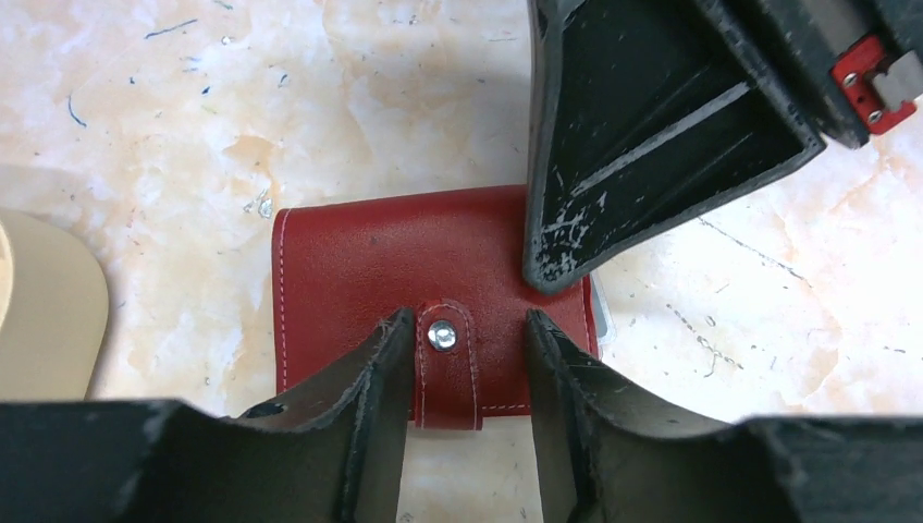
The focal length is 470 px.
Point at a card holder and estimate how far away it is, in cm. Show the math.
Location: (370, 262)
Edge pixels: (275, 328), (591, 297)
Size in the image = sqrt((591 - 275)**2 + (328 - 297)**2) = 318 px
Actual size ~ 10.2 cm
Distance = focal length * actual size / size in the image = 470 * 10.2 / 318 = 15.1 cm
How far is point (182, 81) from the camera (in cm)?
20.3
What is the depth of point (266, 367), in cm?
17.0
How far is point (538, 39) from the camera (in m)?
0.102
